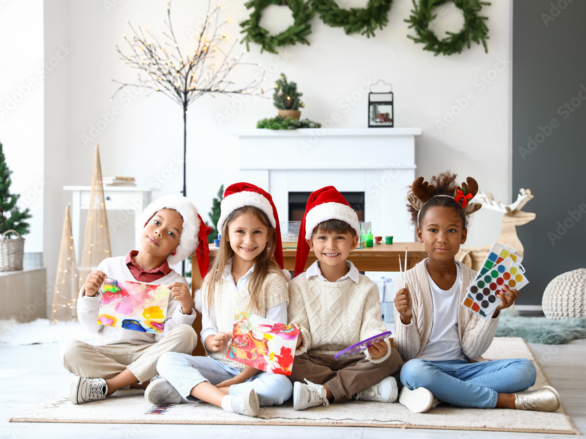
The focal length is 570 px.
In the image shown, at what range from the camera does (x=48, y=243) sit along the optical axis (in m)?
4.04

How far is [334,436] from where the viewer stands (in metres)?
1.66

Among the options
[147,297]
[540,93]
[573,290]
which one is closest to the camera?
[147,297]

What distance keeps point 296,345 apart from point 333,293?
251mm

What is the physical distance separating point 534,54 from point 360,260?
254 cm

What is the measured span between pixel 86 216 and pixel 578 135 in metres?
3.76

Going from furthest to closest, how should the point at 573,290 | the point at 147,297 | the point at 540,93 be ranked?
the point at 540,93
the point at 573,290
the point at 147,297

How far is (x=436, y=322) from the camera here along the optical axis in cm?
205

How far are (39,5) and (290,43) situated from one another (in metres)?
1.79

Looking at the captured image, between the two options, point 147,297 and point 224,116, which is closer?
point 147,297

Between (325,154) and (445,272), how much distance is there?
2230mm

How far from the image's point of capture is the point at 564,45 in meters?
4.19

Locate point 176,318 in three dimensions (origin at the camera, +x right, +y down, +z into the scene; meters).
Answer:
(-0.44, 0.37, 2.13)

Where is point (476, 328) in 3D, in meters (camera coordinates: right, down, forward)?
(0.65, 0.39, 2.00)

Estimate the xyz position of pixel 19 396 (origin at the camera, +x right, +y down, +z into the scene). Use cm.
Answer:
(-101, 65, 209)

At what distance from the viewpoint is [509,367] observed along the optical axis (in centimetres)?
192

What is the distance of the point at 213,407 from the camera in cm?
189

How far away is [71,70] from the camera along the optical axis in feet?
14.4

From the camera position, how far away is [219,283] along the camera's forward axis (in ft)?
6.89

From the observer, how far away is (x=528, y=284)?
4234mm

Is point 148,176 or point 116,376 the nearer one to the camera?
point 116,376

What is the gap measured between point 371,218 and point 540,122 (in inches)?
56.8

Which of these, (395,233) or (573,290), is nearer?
(573,290)
